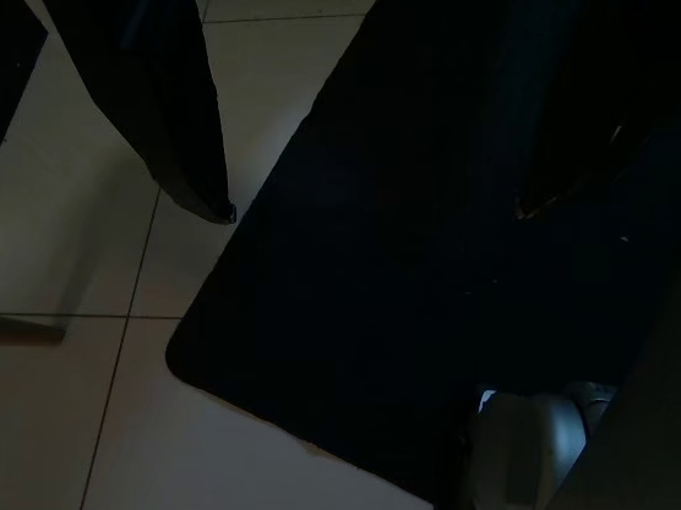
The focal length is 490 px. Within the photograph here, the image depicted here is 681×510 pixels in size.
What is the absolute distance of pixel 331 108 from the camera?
849mm

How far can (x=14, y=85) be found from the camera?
36.44 inches

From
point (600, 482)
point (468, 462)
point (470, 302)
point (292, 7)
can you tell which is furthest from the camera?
point (292, 7)

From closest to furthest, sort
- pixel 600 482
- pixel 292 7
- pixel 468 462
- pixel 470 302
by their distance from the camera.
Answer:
pixel 600 482 < pixel 468 462 < pixel 470 302 < pixel 292 7

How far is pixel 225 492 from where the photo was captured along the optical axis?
0.586 metres

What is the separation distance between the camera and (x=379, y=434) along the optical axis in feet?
1.964

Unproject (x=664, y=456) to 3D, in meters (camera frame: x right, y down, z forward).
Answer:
(0.103, 0.064, 0.151)

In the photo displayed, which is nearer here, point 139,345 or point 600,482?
point 600,482

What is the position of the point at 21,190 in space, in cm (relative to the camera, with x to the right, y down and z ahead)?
(-56.6, -11.5, 85.1)

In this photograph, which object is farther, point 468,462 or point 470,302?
point 470,302

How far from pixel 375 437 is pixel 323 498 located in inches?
3.74

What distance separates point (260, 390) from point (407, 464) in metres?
0.211

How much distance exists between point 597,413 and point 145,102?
251 millimetres

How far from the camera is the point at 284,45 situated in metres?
0.932

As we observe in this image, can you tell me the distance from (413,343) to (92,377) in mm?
455

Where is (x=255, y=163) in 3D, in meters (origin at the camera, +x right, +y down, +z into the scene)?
(-0.142, -0.153, 0.816)

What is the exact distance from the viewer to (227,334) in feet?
2.243

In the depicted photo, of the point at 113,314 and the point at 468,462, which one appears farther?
the point at 113,314

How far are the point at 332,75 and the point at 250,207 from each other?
30.0 centimetres

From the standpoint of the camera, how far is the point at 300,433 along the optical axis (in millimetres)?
611

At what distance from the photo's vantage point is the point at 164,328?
697 millimetres

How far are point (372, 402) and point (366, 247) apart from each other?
226mm

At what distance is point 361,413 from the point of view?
24.09 inches
